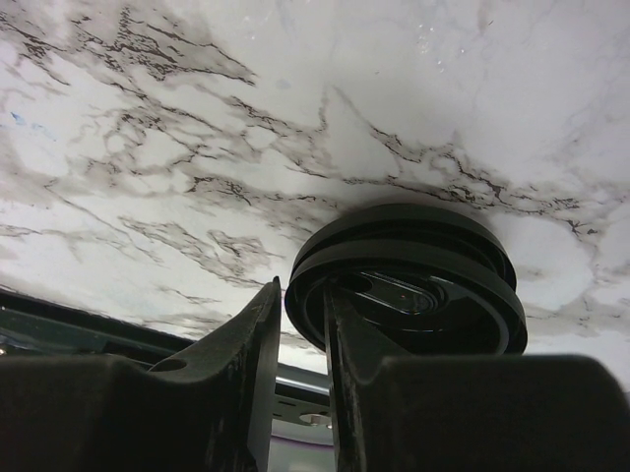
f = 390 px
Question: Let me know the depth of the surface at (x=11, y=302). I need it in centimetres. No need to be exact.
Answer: Its depth is about 26 centimetres.

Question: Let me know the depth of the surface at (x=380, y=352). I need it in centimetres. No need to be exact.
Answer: Its depth is about 8 centimetres.

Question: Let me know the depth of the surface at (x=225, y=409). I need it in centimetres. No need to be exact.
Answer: Its depth is about 7 centimetres.

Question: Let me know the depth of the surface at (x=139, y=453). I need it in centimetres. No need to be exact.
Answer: Its depth is about 4 centimetres.

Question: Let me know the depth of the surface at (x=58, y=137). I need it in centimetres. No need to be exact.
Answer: Its depth is about 14 centimetres.

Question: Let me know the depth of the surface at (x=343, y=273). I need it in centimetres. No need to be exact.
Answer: Its depth is about 14 centimetres.

